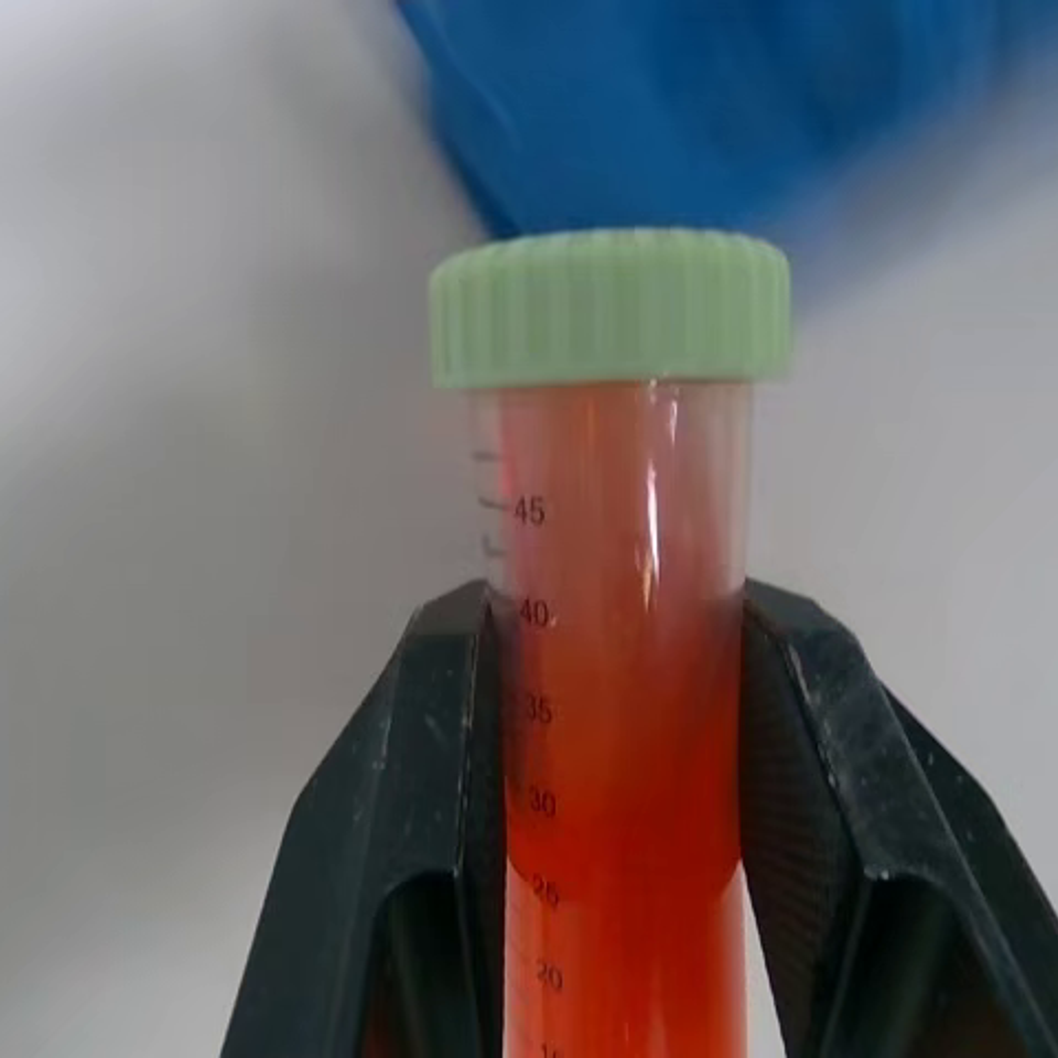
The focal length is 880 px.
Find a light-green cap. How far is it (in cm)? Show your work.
Position in the image: (613, 307)
Edges: (608, 231), (612, 383)
Size in pixels = sqrt((612 - 608)**2 + (383 - 231)**2) = 152 px
Real size ~ 1.3 cm
Depth = focal length * real size / size in pixels = 880 * 1.3 / 152 = 7.5 cm
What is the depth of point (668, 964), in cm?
8.6
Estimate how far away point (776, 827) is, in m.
0.074
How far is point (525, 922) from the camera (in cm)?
8.9
